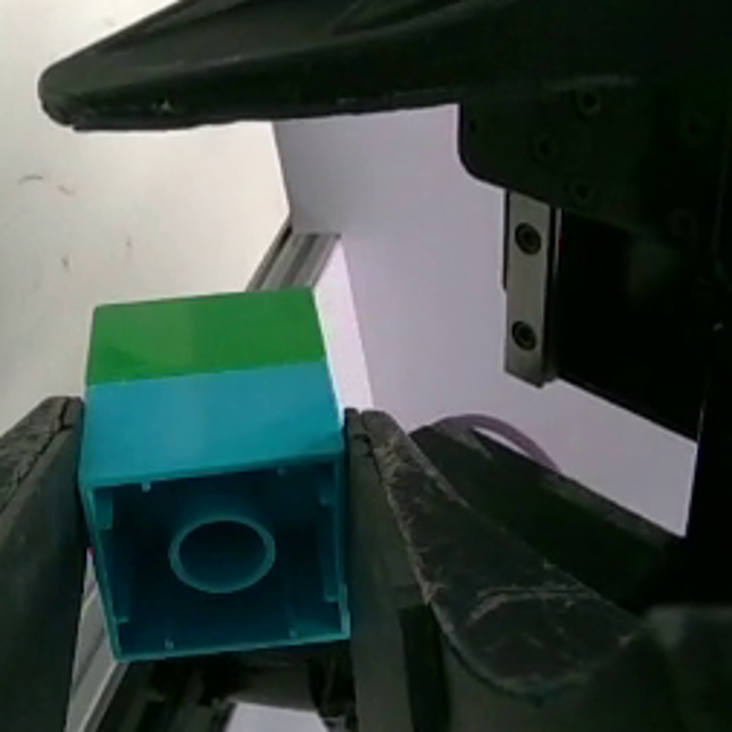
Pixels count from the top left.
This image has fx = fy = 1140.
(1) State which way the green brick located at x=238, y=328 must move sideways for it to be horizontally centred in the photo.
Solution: right
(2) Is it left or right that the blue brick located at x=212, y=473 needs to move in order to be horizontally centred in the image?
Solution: right
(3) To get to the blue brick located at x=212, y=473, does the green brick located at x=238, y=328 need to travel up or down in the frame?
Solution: down
